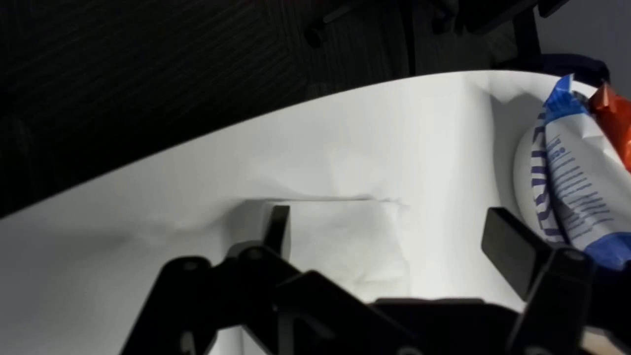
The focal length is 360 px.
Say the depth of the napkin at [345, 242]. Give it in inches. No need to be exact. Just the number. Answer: 8
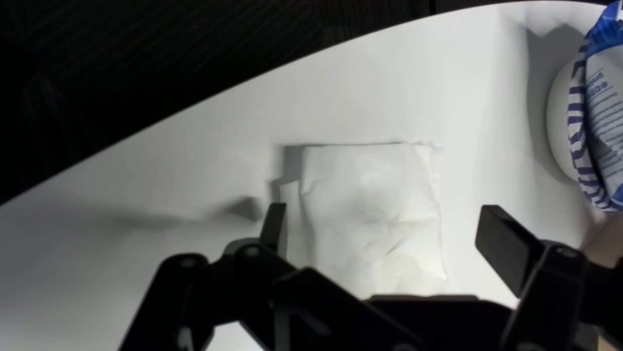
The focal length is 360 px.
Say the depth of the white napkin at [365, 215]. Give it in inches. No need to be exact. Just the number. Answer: 8
